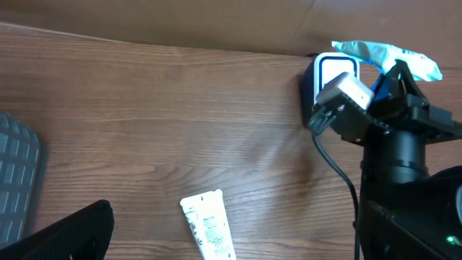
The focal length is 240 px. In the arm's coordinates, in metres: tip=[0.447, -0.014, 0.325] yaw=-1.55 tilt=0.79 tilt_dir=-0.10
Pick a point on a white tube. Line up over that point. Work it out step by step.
White tube: pixel (203, 206)
Going straight down, the gripper lands at: (208, 210)
Gap right in the image ~ -0.008 m
Gap up in the image ~ 0.007 m
Image right, in the arm's axes = (cos(yaw), sin(yaw)) = (cos(-1.55), sin(-1.55)) = (0.021, -1.000)
Image up, in the arm's axes = (-sin(yaw), cos(yaw)) = (1.000, 0.021)
Move = gap right * image right + gap up * image up = -0.008 * (0.021, -1.000) + 0.007 * (1.000, 0.021) = (0.007, 0.008) m
Goal = tip + move = (0.447, -0.014) + (0.007, 0.008) = (0.454, -0.006) m
Length of the move = sqrt(0.007**2 + 0.008**2) = 0.011 m
Lined up to begin with (within 0.02 m)? 0.011 < 0.02, so yes
